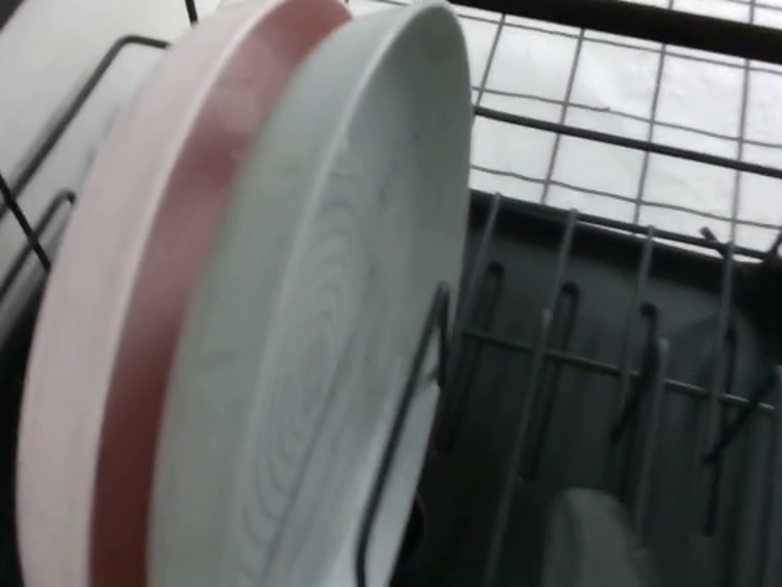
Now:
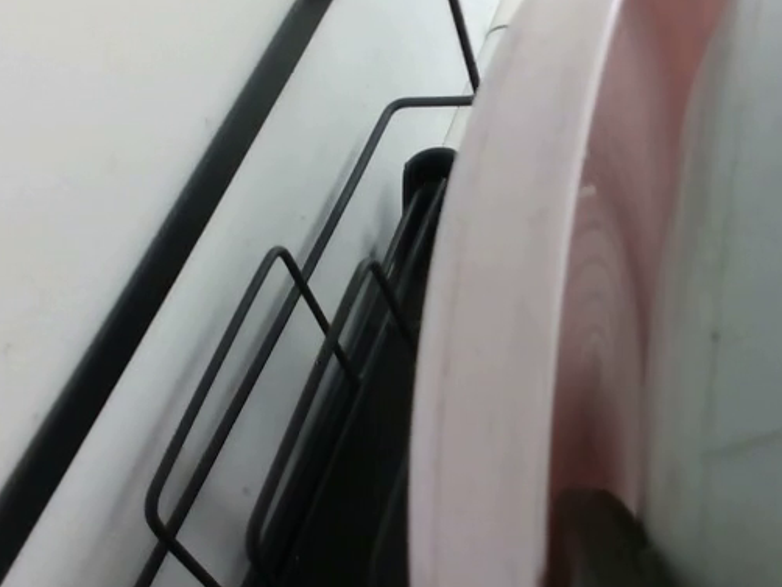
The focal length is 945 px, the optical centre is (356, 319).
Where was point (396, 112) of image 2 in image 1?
[124, 47]
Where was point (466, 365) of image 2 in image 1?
[64, 322]
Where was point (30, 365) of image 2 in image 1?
out of view
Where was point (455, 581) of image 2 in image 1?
[39, 465]
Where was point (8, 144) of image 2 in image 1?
out of view
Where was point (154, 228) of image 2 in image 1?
out of view
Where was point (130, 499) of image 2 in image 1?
out of view
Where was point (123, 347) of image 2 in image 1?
out of view
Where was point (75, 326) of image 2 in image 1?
out of view
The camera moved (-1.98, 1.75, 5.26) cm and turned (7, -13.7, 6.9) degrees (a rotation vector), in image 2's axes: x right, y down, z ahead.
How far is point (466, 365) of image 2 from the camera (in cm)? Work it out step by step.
Same point in image 1: (64, 322)
Lens distortion: small
Corrected for the turn = (64, 322) rotated by (-7, 13.7, -6.9) degrees = (306, 456)
Disparity in x = 306 - 466 = -160 px
Pixels from centre = 306 - 356 = -50 px
Depth = (focal length * move right - pixels from centre * move ahead) / disparity = (945 * (-1.98) - (-50) * 5.26) / (-160) = (-1871.1 - (-263)) / (-160) = -1608.1 / (-160) = 10.1 cm
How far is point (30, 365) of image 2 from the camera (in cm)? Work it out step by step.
Same point in image 1: out of view, so can't triangulate
Depth by eye: about 18.4 cm
